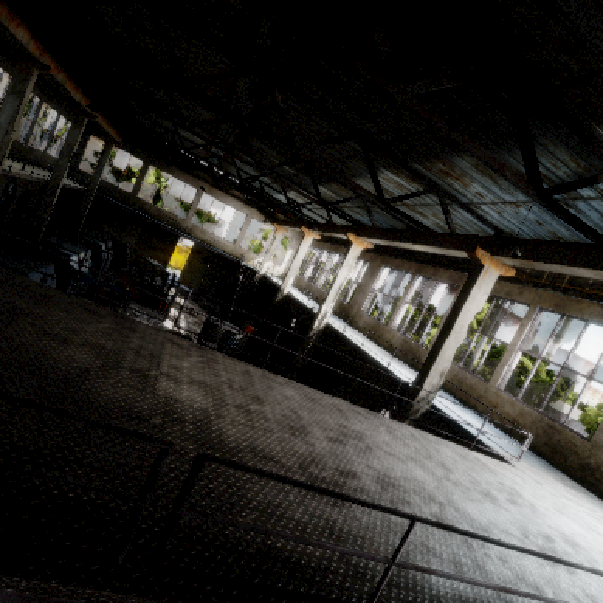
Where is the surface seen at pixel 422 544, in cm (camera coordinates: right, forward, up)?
(94, 362, -191)

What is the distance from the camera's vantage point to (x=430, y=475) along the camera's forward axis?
559 centimetres

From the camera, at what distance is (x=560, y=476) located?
969 cm

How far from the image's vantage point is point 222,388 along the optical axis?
5.42 metres

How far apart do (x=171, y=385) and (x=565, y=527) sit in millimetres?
5286

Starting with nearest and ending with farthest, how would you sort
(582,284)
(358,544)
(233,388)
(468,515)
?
(358,544) → (468,515) → (233,388) → (582,284)

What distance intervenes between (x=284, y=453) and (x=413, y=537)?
1318 millimetres

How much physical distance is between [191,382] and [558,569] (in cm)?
412

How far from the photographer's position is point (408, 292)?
21444mm

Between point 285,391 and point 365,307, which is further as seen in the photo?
point 365,307

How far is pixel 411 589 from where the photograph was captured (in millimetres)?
2900

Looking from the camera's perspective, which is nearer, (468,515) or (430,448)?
(468,515)

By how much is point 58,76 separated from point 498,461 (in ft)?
66.7

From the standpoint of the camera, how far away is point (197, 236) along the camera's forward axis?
41.6m

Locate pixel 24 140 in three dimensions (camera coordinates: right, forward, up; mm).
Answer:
(-14808, 30341, 8468)

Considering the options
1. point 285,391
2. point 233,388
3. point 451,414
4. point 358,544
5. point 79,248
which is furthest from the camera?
point 79,248

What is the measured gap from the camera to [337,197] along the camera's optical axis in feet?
84.6

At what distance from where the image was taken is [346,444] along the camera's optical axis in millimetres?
5369

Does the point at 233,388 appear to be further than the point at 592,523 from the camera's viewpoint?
No

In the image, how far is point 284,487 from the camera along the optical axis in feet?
11.9

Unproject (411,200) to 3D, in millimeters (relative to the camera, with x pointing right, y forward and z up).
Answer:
(4048, 18324, 3609)

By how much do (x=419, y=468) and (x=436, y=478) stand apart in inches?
9.0

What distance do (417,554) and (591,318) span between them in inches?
408
